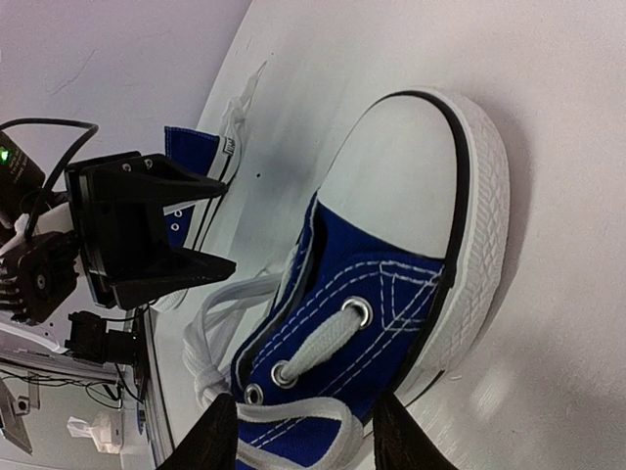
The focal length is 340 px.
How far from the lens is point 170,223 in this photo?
0.349 m

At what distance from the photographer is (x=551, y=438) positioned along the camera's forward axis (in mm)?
69

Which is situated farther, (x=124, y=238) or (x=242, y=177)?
(x=242, y=177)

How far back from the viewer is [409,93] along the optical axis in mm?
99

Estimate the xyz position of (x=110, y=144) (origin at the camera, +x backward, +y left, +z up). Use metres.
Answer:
(-0.569, 0.384, 0.178)

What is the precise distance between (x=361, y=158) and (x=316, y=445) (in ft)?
0.309

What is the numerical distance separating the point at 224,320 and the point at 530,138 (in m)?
0.148

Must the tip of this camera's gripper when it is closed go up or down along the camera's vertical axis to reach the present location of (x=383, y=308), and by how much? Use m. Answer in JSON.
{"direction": "up", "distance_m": 0.031}

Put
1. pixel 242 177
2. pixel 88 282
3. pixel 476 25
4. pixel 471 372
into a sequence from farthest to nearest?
pixel 242 177 > pixel 88 282 > pixel 476 25 > pixel 471 372

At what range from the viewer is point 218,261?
20.7 centimetres

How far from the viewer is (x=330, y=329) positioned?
0.300ft

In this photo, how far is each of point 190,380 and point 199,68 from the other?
0.558 metres

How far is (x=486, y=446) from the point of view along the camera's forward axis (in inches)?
3.34

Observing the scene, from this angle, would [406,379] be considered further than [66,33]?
No

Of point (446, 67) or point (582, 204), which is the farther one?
point (446, 67)

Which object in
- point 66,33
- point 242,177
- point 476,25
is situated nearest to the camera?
point 476,25

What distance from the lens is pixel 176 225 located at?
1.157 ft

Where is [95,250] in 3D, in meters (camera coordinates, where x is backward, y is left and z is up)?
(-0.182, 0.131, -0.009)

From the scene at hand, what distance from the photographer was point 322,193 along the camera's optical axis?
0.424 ft

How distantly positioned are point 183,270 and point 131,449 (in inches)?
26.78

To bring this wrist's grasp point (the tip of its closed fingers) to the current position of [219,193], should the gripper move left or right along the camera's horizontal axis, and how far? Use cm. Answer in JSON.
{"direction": "left", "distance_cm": 4.9}

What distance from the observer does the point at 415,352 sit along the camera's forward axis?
0.292ft

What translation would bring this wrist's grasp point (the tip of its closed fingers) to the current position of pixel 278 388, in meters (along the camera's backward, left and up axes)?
(-0.008, 0.011, 0.002)

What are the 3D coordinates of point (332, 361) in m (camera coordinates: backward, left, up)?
(-0.094, -0.008, -0.037)

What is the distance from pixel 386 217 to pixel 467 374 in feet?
0.205

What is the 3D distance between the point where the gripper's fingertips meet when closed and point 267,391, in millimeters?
18

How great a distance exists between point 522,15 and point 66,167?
10.21 inches
